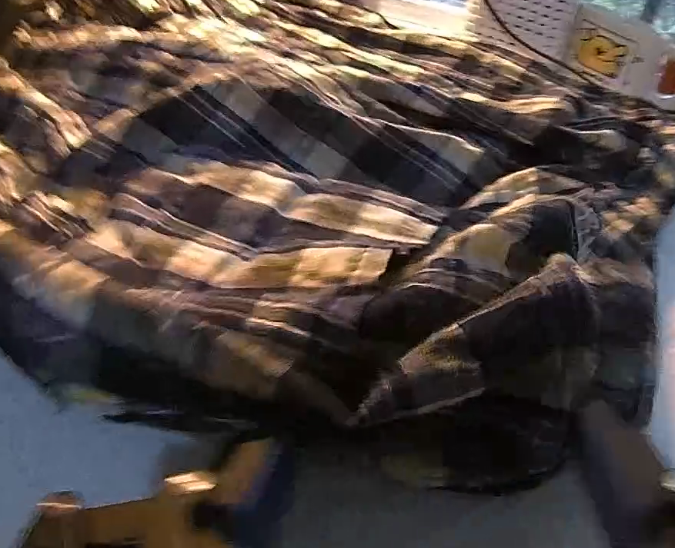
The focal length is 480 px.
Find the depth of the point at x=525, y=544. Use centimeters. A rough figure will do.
11 centimeters

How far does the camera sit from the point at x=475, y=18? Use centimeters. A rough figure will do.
38 centimeters

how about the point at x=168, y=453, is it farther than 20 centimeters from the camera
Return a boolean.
false

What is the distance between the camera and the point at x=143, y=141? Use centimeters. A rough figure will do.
20 centimeters

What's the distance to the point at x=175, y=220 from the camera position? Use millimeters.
168 millimeters

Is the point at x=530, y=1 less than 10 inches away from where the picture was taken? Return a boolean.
false

